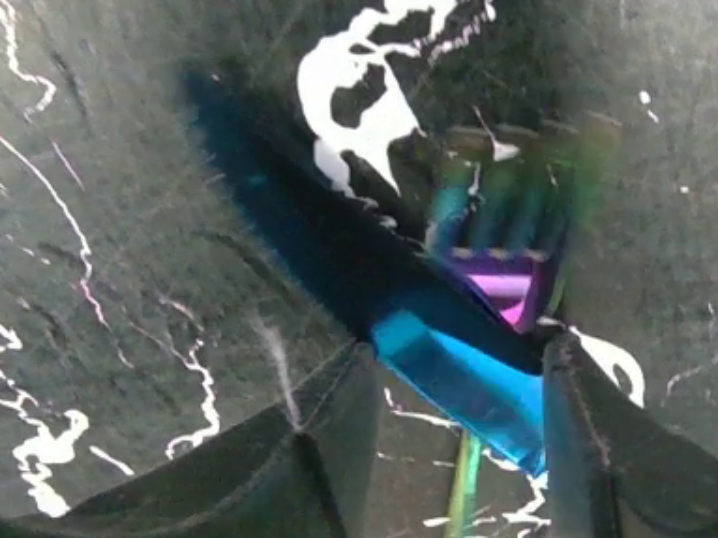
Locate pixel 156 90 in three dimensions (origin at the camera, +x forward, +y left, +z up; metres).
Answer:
(0.119, 0.027, 0.025)

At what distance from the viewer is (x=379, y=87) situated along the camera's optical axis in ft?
0.38

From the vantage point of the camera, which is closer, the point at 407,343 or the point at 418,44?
the point at 418,44

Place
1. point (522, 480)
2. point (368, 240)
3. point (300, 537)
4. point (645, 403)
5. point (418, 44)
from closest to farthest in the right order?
1. point (300, 537)
2. point (418, 44)
3. point (368, 240)
4. point (645, 403)
5. point (522, 480)

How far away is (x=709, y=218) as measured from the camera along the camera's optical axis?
126 millimetres

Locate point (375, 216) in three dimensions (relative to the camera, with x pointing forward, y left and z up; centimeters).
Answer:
(13.2, -0.3, 0.8)

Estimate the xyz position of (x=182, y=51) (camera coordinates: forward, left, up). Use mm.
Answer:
(114, 23, 29)

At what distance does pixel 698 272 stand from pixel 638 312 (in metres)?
0.01

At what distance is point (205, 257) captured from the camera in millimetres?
141

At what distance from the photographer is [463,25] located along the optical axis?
108 millimetres

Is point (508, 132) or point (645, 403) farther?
point (645, 403)

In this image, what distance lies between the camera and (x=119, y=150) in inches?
4.98

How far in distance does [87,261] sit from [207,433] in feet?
0.16

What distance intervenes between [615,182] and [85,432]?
0.389 ft

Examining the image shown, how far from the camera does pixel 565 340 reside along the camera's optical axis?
0.14 m

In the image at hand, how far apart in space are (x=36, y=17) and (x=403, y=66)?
0.05 m

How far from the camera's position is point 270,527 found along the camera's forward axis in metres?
0.08

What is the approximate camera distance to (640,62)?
109 millimetres

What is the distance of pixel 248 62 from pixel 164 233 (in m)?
0.04

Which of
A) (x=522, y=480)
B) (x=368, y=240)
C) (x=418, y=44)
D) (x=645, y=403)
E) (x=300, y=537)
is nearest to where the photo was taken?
(x=300, y=537)

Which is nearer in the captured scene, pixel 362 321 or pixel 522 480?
pixel 362 321

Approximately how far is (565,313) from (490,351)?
1.5 centimetres

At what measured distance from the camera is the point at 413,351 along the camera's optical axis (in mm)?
144
